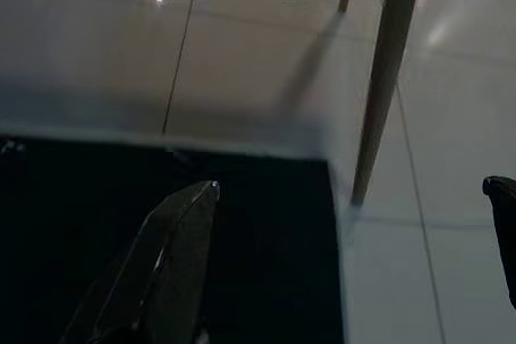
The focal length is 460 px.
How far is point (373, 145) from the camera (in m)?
0.828
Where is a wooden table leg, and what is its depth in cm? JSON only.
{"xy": [392, 55], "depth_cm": 68.0}
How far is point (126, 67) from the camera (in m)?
1.007
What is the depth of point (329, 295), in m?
0.816
